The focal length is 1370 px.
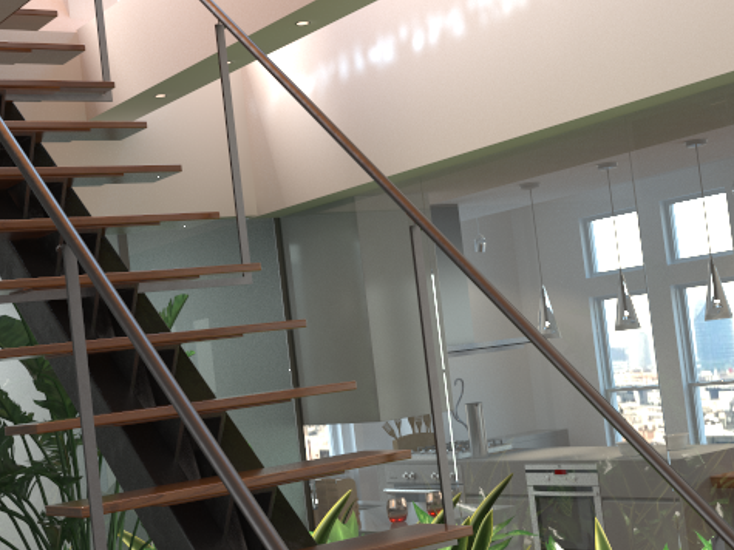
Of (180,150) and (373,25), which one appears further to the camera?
(180,150)

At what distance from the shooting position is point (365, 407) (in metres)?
5.96

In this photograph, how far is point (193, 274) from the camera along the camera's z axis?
353 cm

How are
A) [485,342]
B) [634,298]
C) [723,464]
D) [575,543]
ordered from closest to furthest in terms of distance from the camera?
[723,464], [634,298], [575,543], [485,342]

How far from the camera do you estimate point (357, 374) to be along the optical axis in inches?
236

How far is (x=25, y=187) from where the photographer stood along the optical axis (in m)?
3.78

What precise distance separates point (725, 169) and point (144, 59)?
2410 mm

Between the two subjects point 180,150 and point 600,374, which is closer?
point 600,374

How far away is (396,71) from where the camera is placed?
5342 mm

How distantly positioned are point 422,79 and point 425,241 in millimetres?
683

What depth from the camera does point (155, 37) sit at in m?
5.35

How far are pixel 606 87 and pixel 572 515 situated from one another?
1.55 m

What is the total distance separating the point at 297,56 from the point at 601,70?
6.33 feet

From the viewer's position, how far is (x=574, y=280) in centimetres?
477

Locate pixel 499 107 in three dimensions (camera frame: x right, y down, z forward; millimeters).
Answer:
(471, -594, 4824)

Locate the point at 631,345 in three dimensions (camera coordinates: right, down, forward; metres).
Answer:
(0.89, 0.24, 4.55)

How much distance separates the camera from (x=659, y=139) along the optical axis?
4.38m

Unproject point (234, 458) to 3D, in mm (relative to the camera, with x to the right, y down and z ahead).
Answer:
(-298, 415, 3152)

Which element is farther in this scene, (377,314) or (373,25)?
(377,314)

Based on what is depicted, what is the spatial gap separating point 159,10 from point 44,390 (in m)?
1.62

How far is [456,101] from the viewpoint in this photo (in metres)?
5.03

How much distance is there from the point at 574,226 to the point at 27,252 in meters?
1.94

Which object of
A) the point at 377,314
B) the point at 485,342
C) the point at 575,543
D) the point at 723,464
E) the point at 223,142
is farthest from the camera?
the point at 223,142
